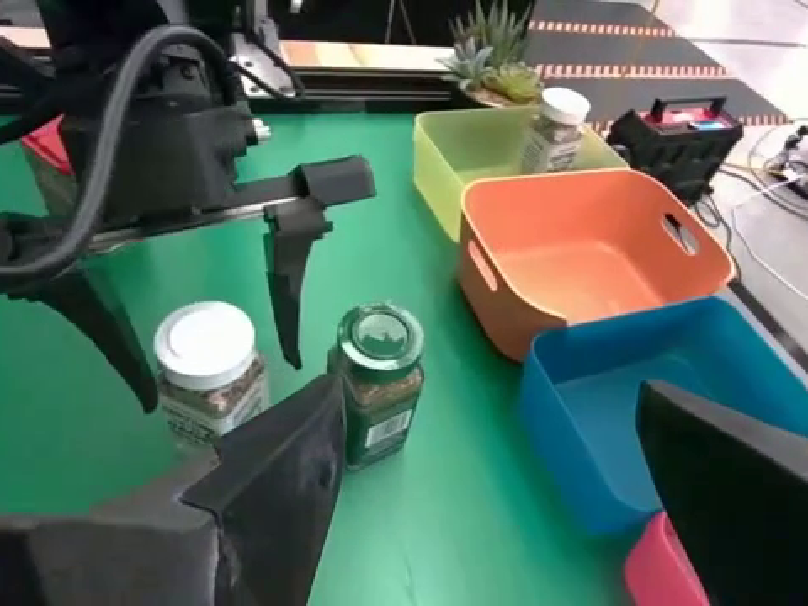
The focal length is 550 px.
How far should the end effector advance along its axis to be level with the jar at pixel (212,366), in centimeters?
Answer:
12.5 centimeters
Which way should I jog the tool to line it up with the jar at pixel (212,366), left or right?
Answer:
Left
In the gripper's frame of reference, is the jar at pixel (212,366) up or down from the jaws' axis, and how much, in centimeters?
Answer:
Down: 5.7 centimeters
